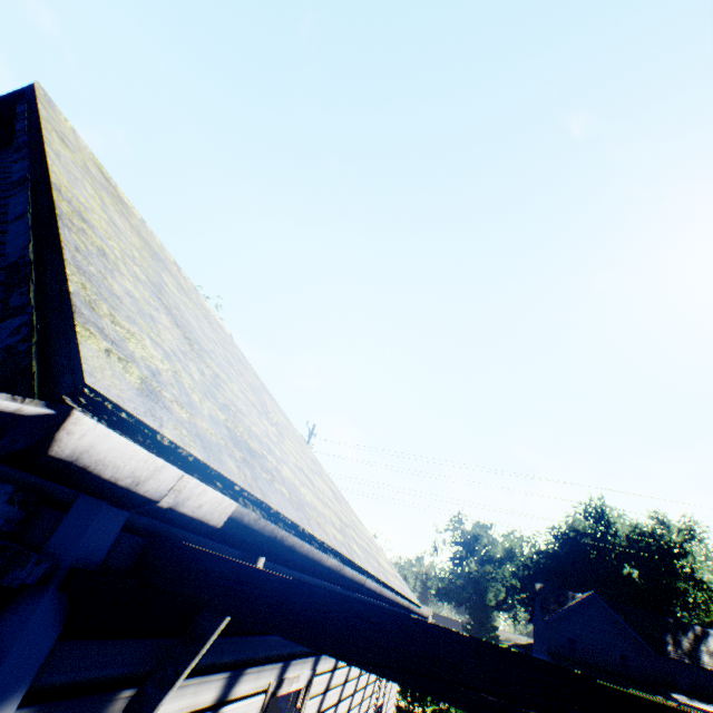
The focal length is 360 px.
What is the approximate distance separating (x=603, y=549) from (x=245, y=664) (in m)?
74.8

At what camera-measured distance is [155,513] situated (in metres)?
1.02

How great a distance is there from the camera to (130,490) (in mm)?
906

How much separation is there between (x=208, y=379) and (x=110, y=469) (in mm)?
1763

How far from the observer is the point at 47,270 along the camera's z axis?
4.50ft

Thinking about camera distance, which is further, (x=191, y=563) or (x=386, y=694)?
(x=386, y=694)

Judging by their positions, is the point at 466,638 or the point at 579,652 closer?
the point at 466,638

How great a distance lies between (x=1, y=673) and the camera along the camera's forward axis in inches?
39.9

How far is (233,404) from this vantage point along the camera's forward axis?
2777 millimetres

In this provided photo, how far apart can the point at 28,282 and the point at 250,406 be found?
2.30m

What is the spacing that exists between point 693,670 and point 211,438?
60.1 metres

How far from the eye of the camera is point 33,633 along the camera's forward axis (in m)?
1.08

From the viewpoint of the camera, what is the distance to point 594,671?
1471 inches

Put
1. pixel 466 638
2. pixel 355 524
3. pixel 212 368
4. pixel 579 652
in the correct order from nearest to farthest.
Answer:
pixel 466 638 < pixel 212 368 < pixel 355 524 < pixel 579 652

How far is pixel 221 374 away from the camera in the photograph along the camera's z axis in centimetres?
322

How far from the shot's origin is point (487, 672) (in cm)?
100

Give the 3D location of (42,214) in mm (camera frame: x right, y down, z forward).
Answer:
(-1544, -699, 1755)

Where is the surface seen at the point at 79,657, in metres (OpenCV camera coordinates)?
(-0.96, 1.05, 1.24)

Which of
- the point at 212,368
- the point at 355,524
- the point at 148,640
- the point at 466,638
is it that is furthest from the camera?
the point at 355,524

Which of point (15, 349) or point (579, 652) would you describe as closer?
point (15, 349)

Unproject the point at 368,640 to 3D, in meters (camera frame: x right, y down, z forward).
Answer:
(0.04, 0.88, 1.10)

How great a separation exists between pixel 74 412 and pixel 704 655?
205 ft

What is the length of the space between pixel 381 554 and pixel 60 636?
7.71 metres
